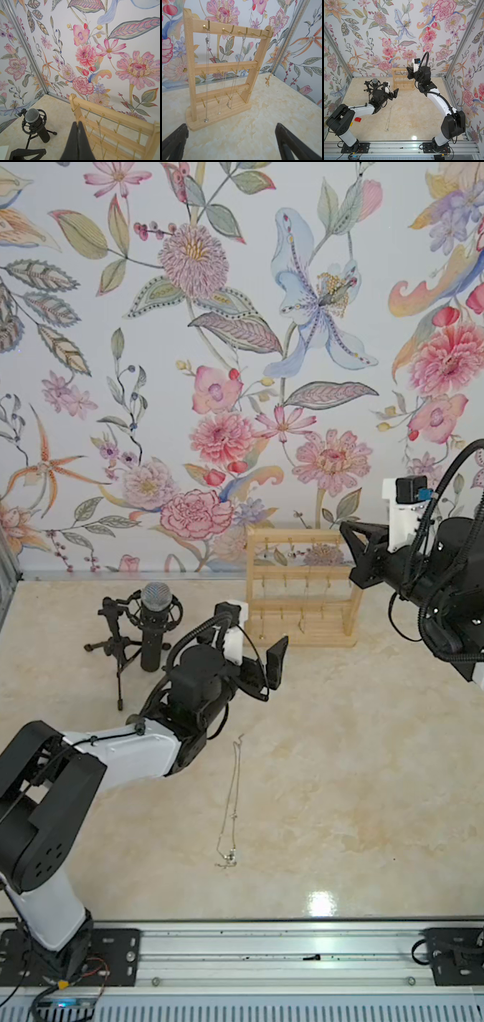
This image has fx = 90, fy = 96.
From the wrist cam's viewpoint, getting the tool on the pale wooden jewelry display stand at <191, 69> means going up.
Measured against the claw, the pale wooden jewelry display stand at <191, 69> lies left.
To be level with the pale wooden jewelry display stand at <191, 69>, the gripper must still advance 11.7 centimeters.
